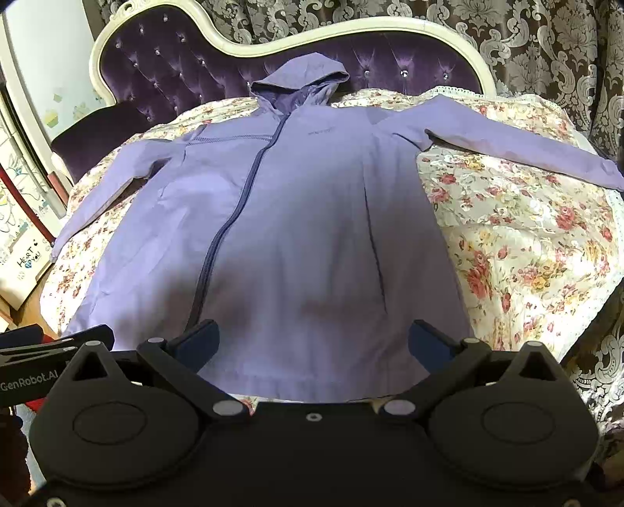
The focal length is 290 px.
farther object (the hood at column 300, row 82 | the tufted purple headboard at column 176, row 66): The tufted purple headboard
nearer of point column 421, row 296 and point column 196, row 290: Point column 421, row 296
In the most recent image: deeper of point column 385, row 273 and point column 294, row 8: Point column 294, row 8
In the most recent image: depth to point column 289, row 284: 9.5 inches
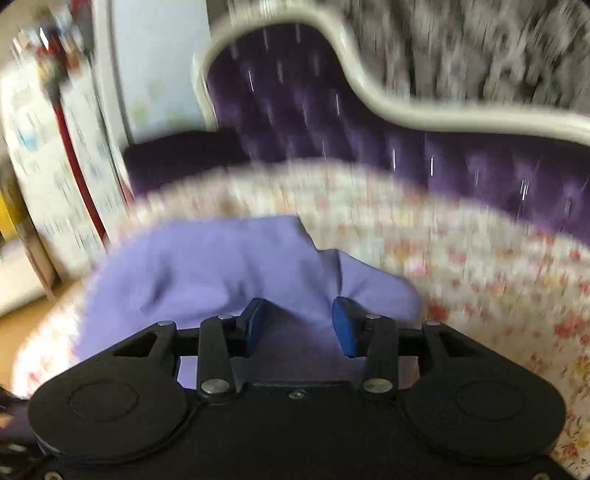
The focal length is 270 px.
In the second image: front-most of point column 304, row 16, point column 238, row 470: Point column 238, row 470
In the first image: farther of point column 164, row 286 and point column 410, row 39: Point column 410, row 39
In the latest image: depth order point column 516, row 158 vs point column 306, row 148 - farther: Point column 306, row 148
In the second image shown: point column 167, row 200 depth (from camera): 18.4 inches
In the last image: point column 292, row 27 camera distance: 20.9 inches
